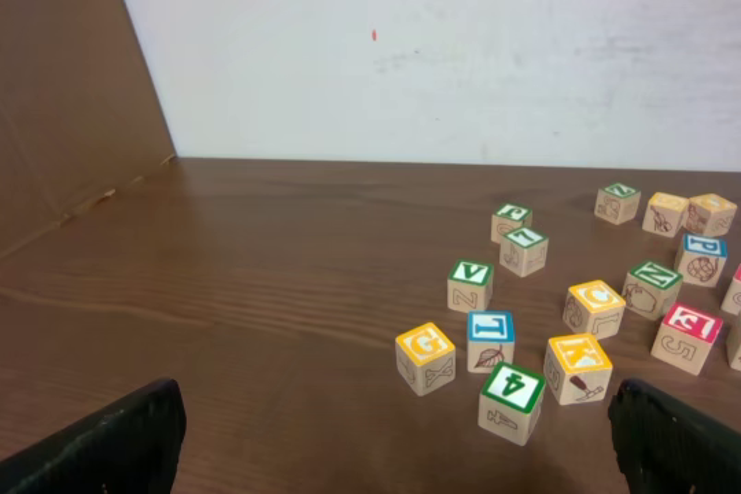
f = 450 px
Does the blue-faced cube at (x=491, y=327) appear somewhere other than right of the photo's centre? no
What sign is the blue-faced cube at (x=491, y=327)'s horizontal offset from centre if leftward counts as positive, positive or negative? negative
